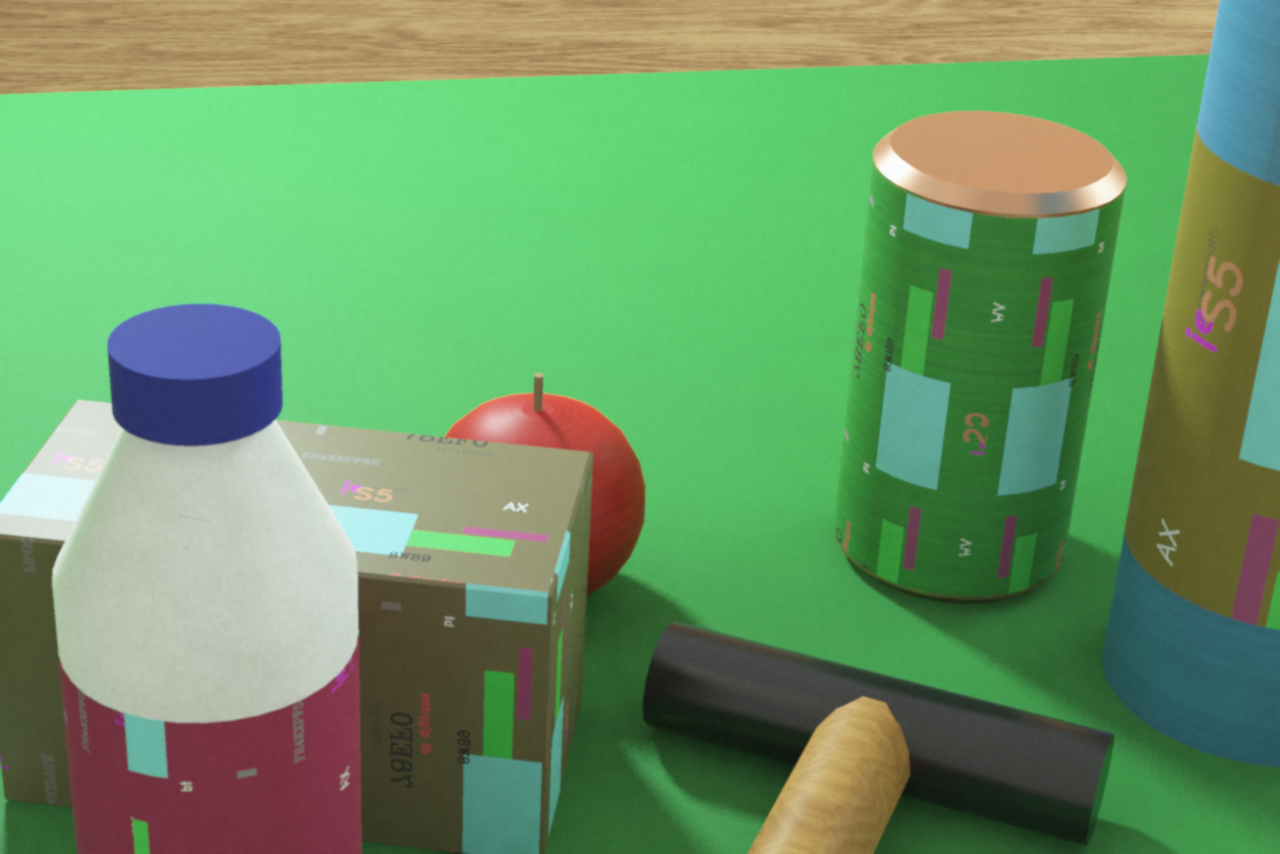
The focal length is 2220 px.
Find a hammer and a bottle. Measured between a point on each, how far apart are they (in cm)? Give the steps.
Hammer: pixel (871, 743), depth ≈ 51.1 cm
Bottle: pixel (207, 610), depth ≈ 38.7 cm
Difference across the image ≈ 13.5 cm
Depth difference = 51.1 - 38.7 = 12.4 cm
Total distance = √(difference across the image² + depth difference²) = √(13.5² + 12.4²) = 18.3 cm
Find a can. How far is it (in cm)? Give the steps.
Pixel: (974, 352)
Opposite edges: (931, 599), (1008, 113)
Size in the image = √((1008 - 931)² + (599 - 113)²) = 492 px
Actual size ≈ 13.3 cm
Distance = focal length × actual size / size in the image = 2220 × 13.3 / 492 = 60.0 cm
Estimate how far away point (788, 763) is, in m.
0.538
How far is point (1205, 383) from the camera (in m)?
0.521
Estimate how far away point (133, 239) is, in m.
0.797
